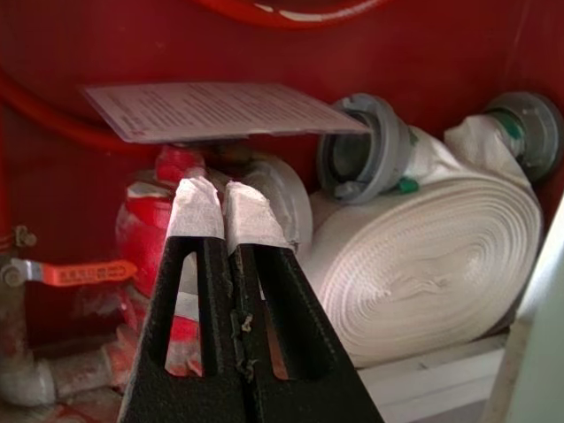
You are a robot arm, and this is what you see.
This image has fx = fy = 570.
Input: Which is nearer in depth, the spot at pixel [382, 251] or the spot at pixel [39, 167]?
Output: spot at pixel [39, 167]
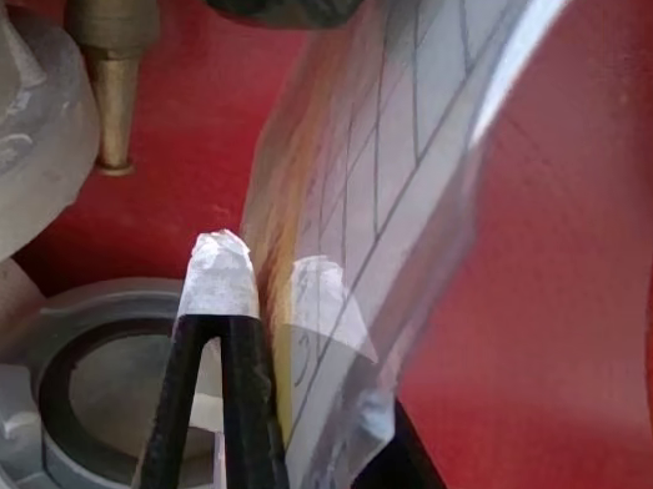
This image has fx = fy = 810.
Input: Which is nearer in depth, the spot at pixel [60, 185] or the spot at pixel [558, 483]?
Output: spot at pixel [60, 185]
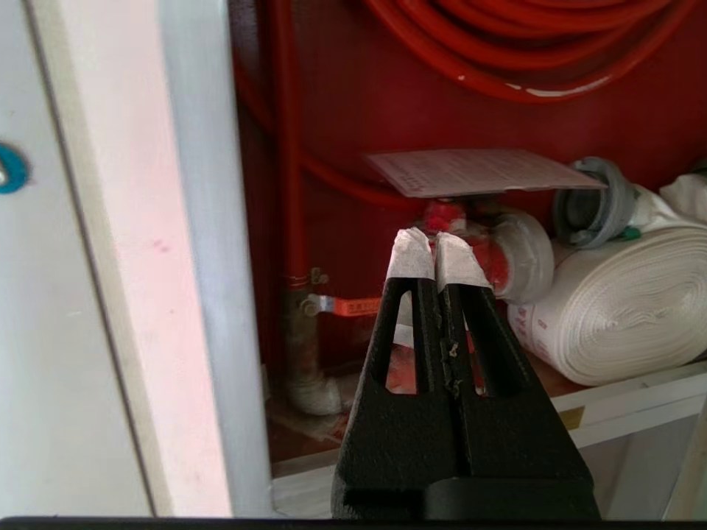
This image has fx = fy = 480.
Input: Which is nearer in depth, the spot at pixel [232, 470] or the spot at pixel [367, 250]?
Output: spot at pixel [232, 470]
